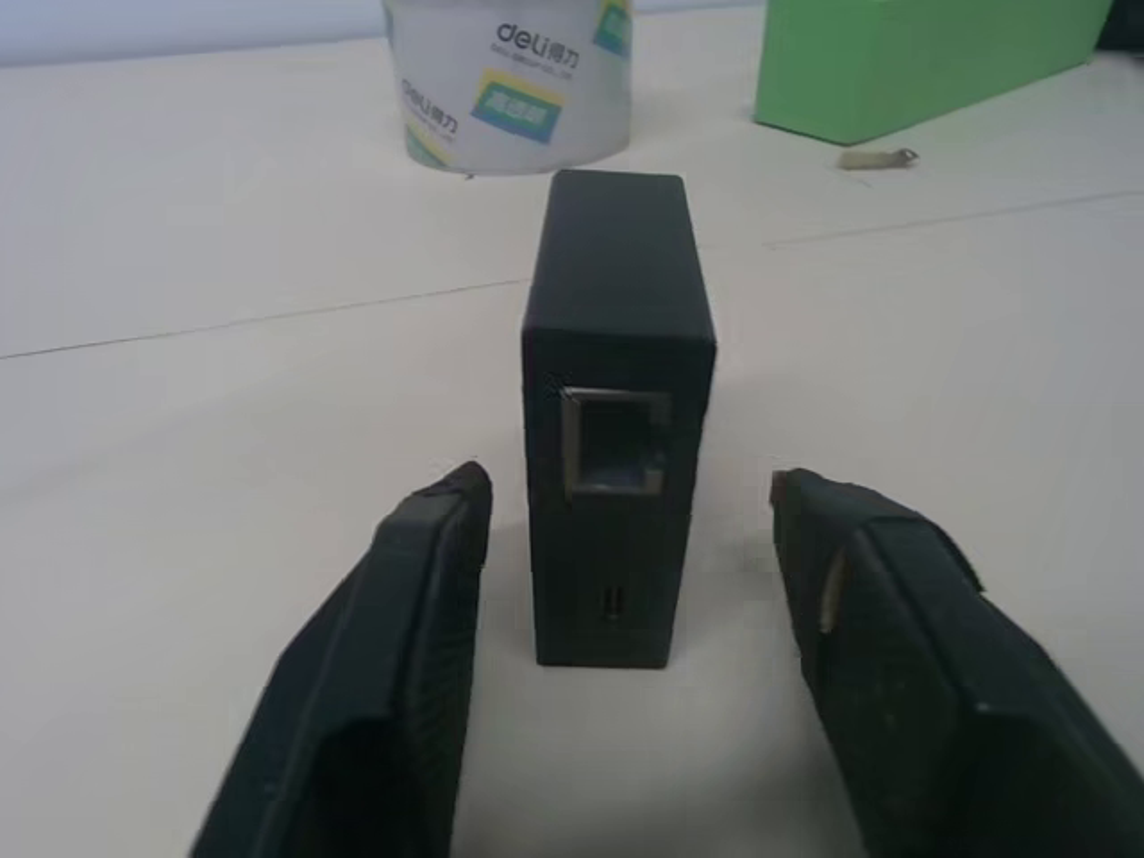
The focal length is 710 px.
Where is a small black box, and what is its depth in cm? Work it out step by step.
Position in the image: (608, 467)
Endpoints: (526, 420), (703, 420)
Size in the image = 703 - 526 = 177 px
Physical size ≈ 2.0 cm
Depth = focal length · physical size / size in the image = 710 · 2.0 / 177 = 8.0 cm
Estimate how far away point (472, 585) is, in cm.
9.1
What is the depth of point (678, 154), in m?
0.280
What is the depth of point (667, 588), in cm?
9.5
